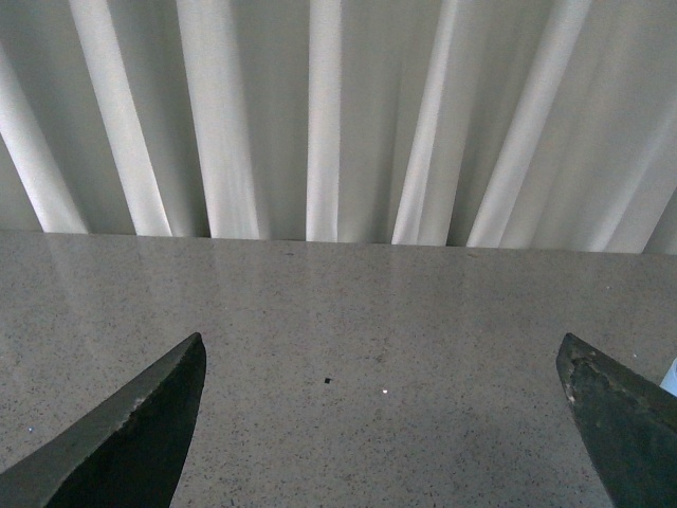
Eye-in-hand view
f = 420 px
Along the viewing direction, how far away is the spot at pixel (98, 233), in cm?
I'd say 70 centimetres.
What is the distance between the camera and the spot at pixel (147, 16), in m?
Somewhere near 0.52 metres.
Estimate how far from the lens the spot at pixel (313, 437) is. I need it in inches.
The camera is 15 inches from the spot at pixel (313, 437).
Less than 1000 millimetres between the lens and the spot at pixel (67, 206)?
yes
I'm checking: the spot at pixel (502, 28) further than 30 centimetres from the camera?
yes
